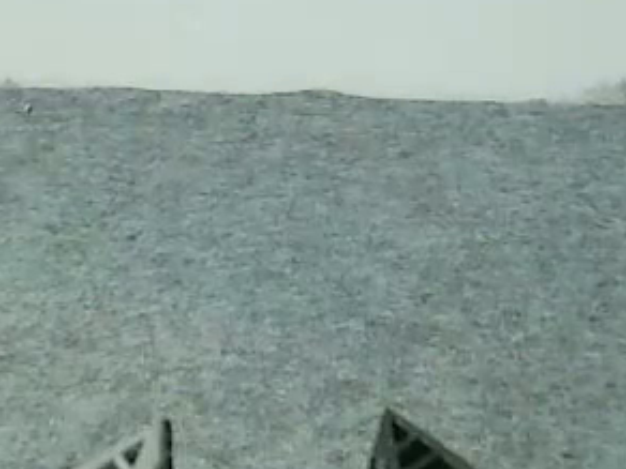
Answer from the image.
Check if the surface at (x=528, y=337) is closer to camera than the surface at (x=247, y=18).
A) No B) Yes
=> B
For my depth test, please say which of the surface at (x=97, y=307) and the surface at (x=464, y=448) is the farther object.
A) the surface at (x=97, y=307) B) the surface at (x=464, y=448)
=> A
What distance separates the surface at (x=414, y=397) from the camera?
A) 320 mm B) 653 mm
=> A
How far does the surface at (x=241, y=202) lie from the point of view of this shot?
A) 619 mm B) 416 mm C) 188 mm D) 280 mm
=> B
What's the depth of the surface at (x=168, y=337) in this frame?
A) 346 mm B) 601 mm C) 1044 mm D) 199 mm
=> A
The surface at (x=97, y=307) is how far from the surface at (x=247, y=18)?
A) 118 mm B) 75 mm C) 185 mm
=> C
